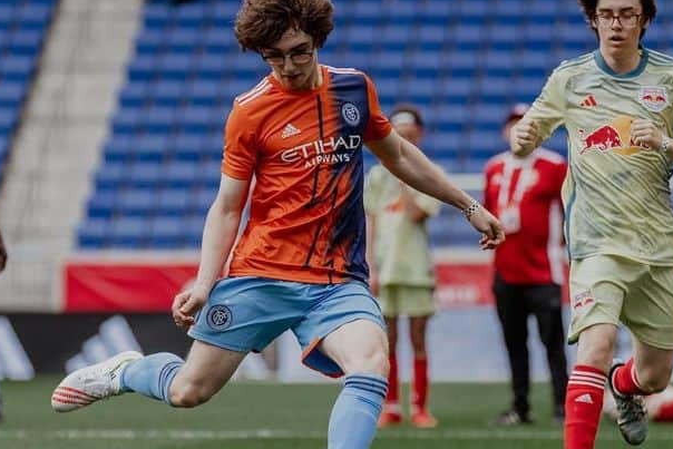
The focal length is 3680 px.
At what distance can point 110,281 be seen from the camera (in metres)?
39.2

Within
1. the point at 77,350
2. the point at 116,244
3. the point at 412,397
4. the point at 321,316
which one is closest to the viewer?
the point at 321,316

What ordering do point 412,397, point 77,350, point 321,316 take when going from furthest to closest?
point 77,350 > point 412,397 > point 321,316

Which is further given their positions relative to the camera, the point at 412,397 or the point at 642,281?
the point at 412,397

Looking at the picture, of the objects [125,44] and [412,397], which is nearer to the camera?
[412,397]

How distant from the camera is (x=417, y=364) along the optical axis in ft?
85.4

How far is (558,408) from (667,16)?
77.4 ft

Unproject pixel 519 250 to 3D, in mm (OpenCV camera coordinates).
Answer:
(1286, 180, 25791)

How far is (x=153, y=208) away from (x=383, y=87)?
426cm

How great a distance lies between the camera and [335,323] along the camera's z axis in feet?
43.0

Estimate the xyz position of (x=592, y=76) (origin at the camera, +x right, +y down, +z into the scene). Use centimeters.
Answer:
(103, -60, 1485)

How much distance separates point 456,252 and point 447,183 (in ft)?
82.8

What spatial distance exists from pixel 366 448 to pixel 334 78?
4.41ft

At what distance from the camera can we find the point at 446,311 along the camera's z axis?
37.2 metres

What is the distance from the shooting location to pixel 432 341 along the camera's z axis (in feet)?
122

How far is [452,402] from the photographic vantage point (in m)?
31.0

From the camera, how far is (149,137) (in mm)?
48227

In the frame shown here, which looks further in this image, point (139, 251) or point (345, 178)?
point (139, 251)

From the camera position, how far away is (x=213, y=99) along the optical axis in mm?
49152

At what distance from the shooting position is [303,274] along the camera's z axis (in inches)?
517

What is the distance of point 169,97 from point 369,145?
3589 centimetres

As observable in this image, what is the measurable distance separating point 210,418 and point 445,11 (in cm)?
2429

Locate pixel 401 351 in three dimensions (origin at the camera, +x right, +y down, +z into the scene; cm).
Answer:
(65, 126, 3658)
